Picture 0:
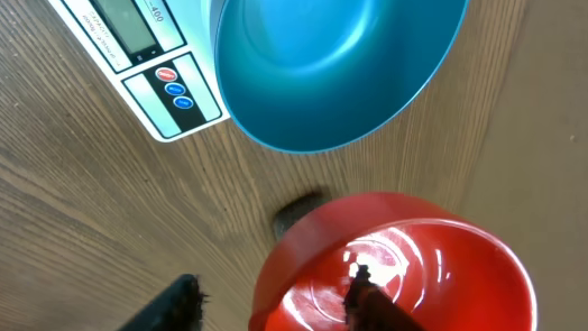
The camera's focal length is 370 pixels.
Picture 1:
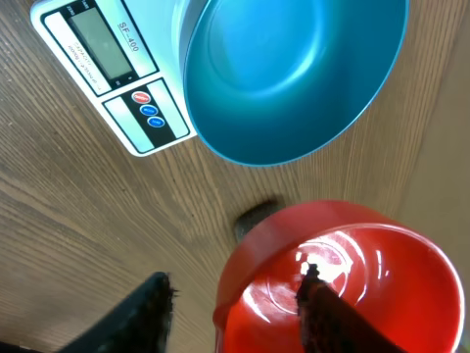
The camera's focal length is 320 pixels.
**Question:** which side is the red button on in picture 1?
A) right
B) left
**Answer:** B

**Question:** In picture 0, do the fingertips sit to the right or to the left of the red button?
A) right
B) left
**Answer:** A

